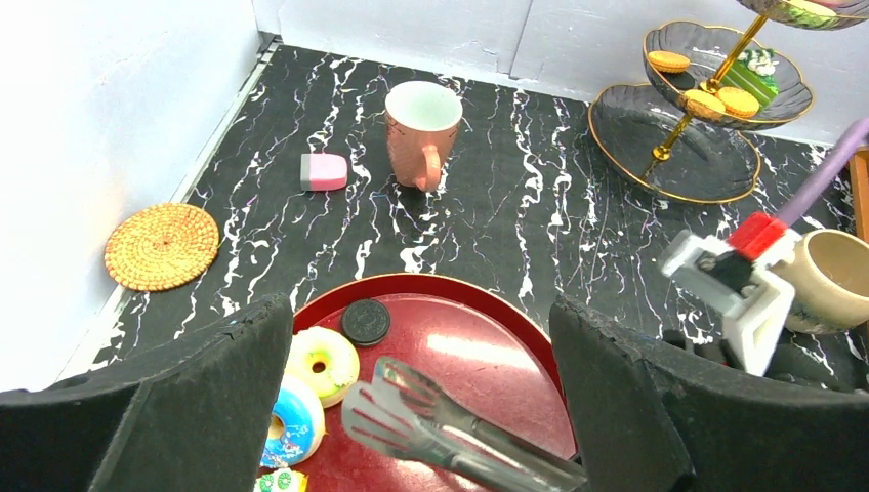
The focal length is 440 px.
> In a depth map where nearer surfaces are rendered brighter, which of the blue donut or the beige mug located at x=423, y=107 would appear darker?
the beige mug
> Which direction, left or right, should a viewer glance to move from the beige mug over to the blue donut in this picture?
left
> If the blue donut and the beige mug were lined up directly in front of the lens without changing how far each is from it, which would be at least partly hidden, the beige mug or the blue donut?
the beige mug
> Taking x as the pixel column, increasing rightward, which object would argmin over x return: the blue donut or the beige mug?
the blue donut
